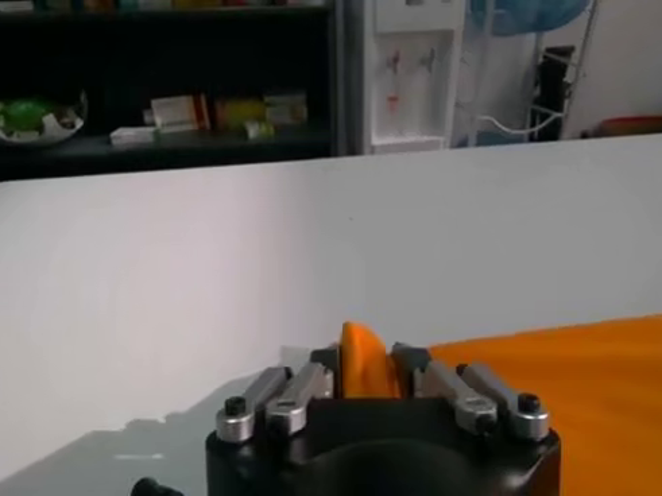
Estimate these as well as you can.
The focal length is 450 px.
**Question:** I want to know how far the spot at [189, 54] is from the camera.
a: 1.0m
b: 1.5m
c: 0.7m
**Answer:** b

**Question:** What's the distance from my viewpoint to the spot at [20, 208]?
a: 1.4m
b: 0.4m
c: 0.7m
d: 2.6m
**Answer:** b

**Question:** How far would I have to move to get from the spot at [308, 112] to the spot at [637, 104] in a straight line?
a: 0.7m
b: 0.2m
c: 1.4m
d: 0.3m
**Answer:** c

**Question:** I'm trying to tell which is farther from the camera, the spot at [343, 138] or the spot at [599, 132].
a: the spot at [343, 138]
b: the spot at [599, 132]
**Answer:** b

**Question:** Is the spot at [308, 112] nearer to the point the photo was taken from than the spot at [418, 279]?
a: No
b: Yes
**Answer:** a

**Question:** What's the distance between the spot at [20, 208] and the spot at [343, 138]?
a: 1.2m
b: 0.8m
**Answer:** a

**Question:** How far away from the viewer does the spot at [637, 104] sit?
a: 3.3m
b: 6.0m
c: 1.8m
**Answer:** c

